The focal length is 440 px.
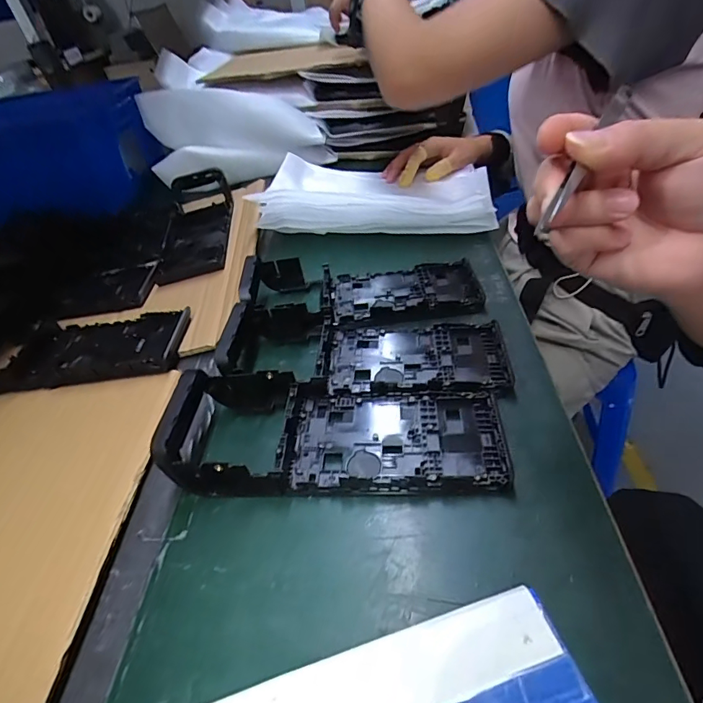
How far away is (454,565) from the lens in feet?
0.78

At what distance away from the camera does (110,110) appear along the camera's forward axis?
0.68 m

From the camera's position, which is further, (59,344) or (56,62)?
(56,62)

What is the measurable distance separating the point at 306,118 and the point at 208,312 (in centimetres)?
39.3

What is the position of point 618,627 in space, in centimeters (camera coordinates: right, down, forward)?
(12.8, 13.3, 21.0)

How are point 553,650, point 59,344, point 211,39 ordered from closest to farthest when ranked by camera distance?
point 553,650, point 59,344, point 211,39

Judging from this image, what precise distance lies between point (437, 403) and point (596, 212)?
0.16 metres

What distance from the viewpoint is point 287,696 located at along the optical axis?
19.8 centimetres

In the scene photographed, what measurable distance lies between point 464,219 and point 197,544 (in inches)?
15.77

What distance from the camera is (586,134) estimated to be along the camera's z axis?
0.594 feet

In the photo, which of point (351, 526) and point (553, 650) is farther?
point (351, 526)

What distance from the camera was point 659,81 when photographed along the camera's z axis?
43.2 cm

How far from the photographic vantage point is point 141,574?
0.25 metres

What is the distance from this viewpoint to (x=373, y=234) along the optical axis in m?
0.51

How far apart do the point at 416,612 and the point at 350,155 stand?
2.223 ft

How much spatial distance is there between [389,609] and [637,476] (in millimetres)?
1132

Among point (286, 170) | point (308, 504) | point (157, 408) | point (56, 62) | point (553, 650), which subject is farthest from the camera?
point (56, 62)

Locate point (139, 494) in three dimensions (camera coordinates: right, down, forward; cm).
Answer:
(-14.1, 9.5, 28.9)

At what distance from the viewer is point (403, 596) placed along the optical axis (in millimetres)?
229

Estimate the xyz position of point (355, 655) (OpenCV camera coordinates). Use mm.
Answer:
(2, 144, 207)

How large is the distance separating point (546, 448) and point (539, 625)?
0.371 feet

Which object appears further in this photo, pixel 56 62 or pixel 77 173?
pixel 56 62

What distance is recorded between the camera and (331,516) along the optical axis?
26.7 centimetres
